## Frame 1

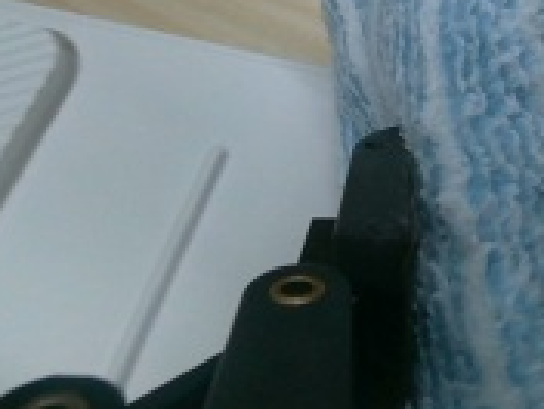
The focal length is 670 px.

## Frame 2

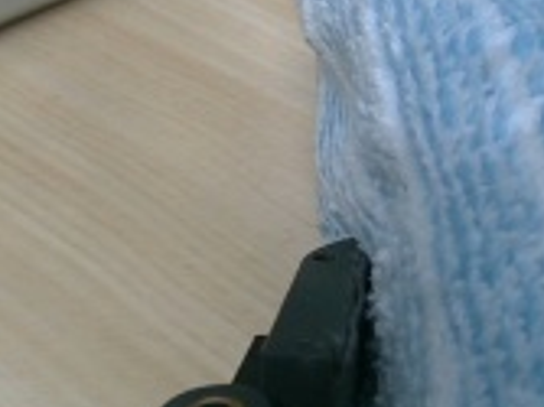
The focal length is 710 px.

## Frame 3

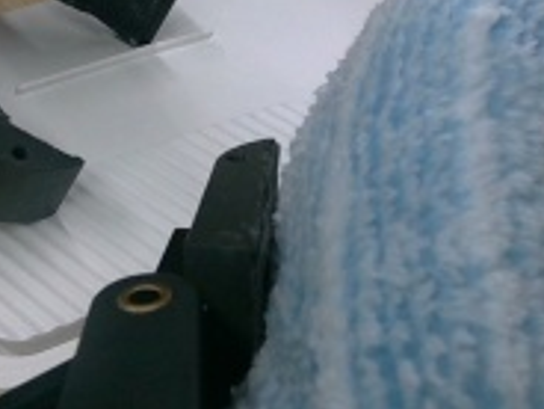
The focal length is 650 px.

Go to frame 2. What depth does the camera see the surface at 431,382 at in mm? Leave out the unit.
64

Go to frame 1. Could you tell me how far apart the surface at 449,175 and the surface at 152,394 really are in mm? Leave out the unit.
38

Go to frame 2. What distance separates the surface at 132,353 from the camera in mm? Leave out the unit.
124

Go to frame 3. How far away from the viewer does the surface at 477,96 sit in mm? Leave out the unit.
72

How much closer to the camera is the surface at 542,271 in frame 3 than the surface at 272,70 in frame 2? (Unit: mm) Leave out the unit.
96

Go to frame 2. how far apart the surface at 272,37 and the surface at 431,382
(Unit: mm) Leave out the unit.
117

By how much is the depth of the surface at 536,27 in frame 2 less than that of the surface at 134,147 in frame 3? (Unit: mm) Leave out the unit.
90

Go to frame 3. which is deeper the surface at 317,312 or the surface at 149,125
surface at 149,125

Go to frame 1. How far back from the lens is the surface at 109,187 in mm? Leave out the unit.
143

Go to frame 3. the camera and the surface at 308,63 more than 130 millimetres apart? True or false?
true

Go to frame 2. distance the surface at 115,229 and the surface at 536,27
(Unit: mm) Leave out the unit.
91

